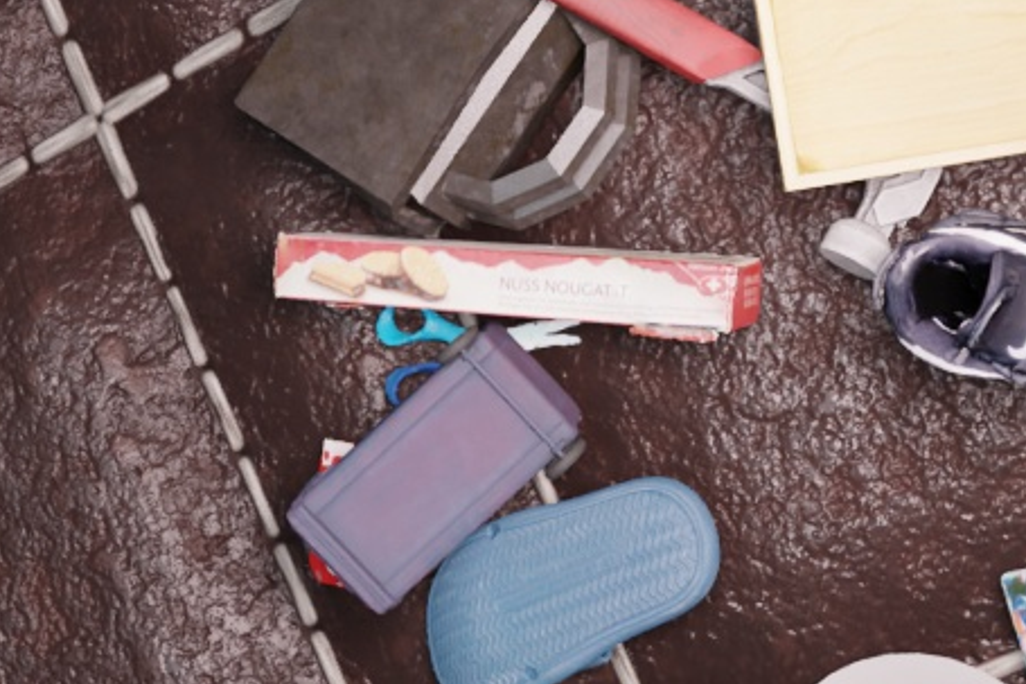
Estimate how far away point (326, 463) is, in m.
1.242
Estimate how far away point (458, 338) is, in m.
1.223
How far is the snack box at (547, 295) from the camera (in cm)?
118.3
